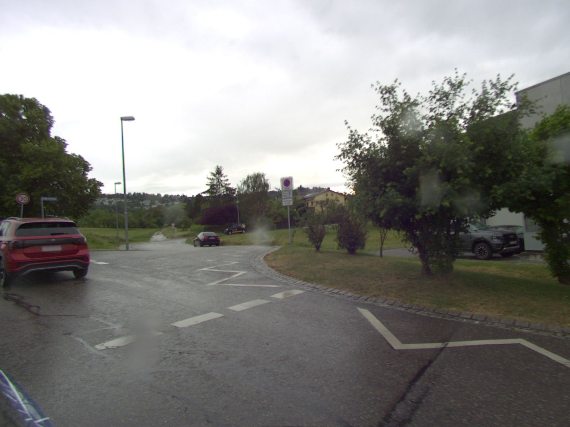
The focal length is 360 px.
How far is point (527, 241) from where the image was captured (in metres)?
14.3

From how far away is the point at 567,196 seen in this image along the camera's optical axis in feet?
22.2

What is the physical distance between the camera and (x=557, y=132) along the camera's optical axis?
640cm

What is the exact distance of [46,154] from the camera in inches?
877

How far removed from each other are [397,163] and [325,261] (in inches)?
182

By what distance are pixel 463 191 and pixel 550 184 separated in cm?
135

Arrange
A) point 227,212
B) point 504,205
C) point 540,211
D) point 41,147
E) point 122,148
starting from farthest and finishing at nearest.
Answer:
point 227,212 → point 41,147 → point 122,148 → point 540,211 → point 504,205

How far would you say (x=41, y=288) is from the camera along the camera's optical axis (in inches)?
311

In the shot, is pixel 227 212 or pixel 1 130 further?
pixel 227 212

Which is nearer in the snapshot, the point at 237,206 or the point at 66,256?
the point at 66,256

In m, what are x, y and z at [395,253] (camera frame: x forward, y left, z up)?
(23.06, -7.28, -2.55)

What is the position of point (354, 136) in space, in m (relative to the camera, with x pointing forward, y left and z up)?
(6.47, -1.28, 1.37)

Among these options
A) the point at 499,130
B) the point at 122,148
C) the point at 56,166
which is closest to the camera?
the point at 499,130

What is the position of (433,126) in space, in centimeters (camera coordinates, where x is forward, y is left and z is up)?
(621, -264, 151)

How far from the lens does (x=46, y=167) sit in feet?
72.6

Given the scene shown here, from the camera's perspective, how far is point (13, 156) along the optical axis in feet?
76.9

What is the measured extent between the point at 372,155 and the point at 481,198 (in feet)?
7.06

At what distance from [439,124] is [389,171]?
119 cm

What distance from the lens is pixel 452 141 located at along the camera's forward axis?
5.27m

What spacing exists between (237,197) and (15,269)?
223ft

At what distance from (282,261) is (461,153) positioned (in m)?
6.91

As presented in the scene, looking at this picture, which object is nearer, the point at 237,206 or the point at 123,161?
the point at 123,161

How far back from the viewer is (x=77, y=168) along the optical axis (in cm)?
2600
